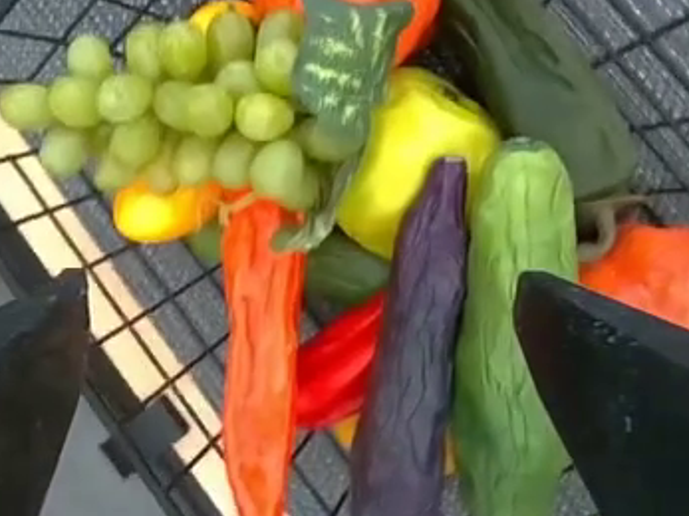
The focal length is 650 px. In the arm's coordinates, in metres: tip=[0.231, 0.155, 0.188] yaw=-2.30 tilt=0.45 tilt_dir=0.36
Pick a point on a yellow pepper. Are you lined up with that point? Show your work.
Yellow pepper: at (429, 124)
Spot straight below the gripper: (422, 189)
Gap right in the image ≈ 0.000 m
Gap up in the image ≈ 0.021 m
Image right, in the arm's axes = (cos(yaw), sin(yaw)) = (cos(-2.30), sin(-2.30)) = (-0.666, -0.746)
Image up, in the arm's axes = (-sin(yaw), cos(yaw)) = (0.746, -0.666)
Move = gap right × image right + gap up × image up = 0.000 × (-0.666, -0.746) + 0.021 × (0.746, -0.666) = (0.016, -0.014) m
Goal = tip + move = (0.231, 0.155) + (0.016, -0.014) = (0.247, 0.141) m
Length of the move = √(0.016² + (-0.014)²) = 0.021 m
Lined up (within 0.02 m)? 0.021 ≥ 0.02, so no
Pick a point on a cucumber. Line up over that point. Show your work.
Cucumber: at (509, 449)
Spot straight below the gripper: (422, 189)
Gap right in the image ≈ 0.034 m
Gap up in the image ≈ -0.081 m
Image right, in the arm's axes = (cos(yaw), sin(yaw)) = (cos(-2.30), sin(-2.30)) = (-0.666, -0.746)
Image up, in the arm's axes = (-sin(yaw), cos(yaw)) = (0.746, -0.666)
Move = gap right × image right + gap up × image up = 0.034 × (-0.666, -0.746) + (-0.081) × (0.746, -0.666) = (-0.083, 0.029) m
Goal = tip + move = (0.231, 0.155) + (-0.083, 0.029) = (0.148, 0.184) m
Length of the move = √((-0.083)² + 0.029²) = 0.088 m
Lined up to begin with (within 0.02 m)? 0.088 ≥ 0.02, so no
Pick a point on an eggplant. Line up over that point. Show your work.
Eggplant: at (400, 445)
Spot straight below the gripper: (422, 189)
Gap right in the image ≈ -0.001 m
Gap up in the image ≈ -0.085 m
Image right, in the arm's axes = (cos(yaw), sin(yaw)) = (cos(-2.30), sin(-2.30)) = (-0.666, -0.746)
Image up, in the arm's axes = (-sin(yaw), cos(yaw)) = (0.746, -0.666)
Move = gap right × image right + gap up × image up = -0.001 × (-0.666, -0.746) + (-0.085) × (0.746, -0.666) = (-0.063, 0.057) m
Goal = tip + move = (0.231, 0.155) + (-0.063, 0.057) = (0.168, 0.212) m
Length of the move = √((-0.063)² + 0.057²) = 0.085 m
Lined up to begin with (within 0.02 m)? 0.085 ≥ 0.02, so no
